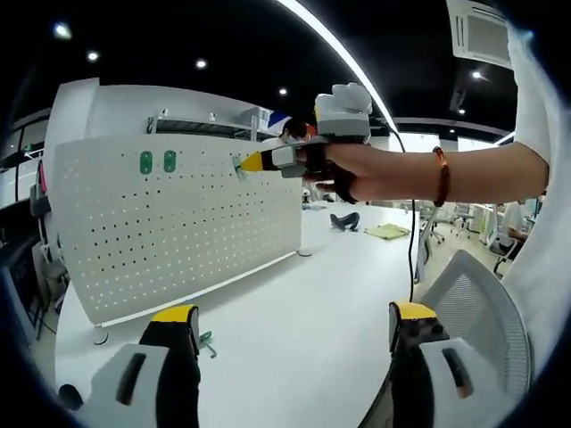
Is the camera closer to the spot at pixel (198, 150) than to the spot at pixel (188, 126)? (Y/N)

Y

Is the camera closer to the spot at pixel (244, 316) than to the spot at pixel (434, 238)? (Y/N)

Y

Is the camera closer to the spot at pixel (310, 354) than to the spot at pixel (304, 216)? (Y/N)

Y

what depth is the spot at pixel (230, 216) at
In centimetres, please. Just the number.

45.2

